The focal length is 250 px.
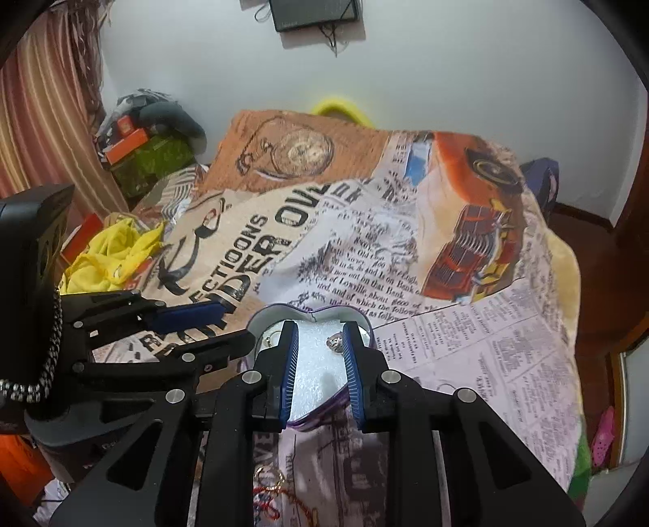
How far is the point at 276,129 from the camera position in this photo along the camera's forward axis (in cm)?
50.4

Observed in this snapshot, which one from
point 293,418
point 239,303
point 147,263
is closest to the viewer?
point 293,418

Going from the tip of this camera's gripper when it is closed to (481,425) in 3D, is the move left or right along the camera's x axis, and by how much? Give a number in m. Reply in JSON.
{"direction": "right", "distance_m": 0.047}

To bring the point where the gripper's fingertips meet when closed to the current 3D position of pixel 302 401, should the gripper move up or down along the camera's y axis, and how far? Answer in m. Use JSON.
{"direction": "down", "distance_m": 0.054}

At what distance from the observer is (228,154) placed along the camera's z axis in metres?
0.54

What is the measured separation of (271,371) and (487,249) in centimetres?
28.8

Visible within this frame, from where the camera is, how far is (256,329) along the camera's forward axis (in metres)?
0.20

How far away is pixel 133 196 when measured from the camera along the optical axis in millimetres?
1338

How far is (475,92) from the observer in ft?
2.60

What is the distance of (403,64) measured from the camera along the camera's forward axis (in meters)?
0.82

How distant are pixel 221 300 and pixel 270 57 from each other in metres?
1.33

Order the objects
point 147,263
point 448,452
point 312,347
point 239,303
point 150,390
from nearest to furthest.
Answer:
point 448,452 < point 150,390 < point 312,347 < point 239,303 < point 147,263

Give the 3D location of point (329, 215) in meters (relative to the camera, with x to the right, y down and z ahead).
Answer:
(0.015, -0.059, 0.279)

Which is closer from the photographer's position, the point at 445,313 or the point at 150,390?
the point at 150,390

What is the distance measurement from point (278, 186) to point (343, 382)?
0.37 metres

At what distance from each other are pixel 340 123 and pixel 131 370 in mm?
744

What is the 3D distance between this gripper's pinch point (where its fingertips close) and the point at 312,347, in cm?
6.2

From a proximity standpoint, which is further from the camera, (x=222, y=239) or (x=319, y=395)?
(x=222, y=239)

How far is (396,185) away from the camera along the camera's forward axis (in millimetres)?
421

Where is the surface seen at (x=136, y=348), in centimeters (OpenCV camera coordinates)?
(-17.3, 7.8, 18.7)

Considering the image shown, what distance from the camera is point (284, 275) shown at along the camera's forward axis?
0.24 meters

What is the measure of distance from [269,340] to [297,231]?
0.14 m

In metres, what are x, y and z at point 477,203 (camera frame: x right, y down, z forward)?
(0.277, -0.111, 0.358)

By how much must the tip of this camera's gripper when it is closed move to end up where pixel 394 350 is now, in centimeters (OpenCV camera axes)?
(6.3, 3.1, 6.1)

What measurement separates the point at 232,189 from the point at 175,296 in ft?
0.94

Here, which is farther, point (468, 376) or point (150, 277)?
point (150, 277)

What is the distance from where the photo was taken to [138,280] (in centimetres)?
28.3
